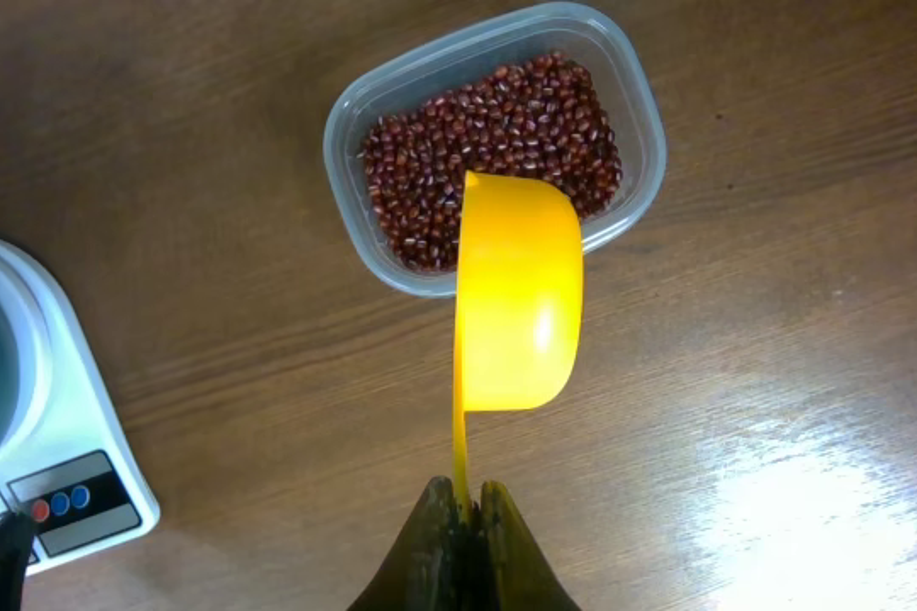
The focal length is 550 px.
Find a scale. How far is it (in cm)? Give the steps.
Location: (61, 476)
Edge pixels: (47, 274), (47, 567)
Span in the image = 567 - 274 = 293 px
Real span ≈ 19.0 cm
Depth = focal length × real span / span in the image = 550 × 19.0 / 293 = 35.7 cm
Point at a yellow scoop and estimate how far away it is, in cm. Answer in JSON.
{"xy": [518, 269], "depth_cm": 12.6}
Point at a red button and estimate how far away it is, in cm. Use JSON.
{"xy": [39, 511], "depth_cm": 34.6}
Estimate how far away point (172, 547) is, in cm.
36.3
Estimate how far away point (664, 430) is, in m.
0.347
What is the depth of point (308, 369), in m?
0.354
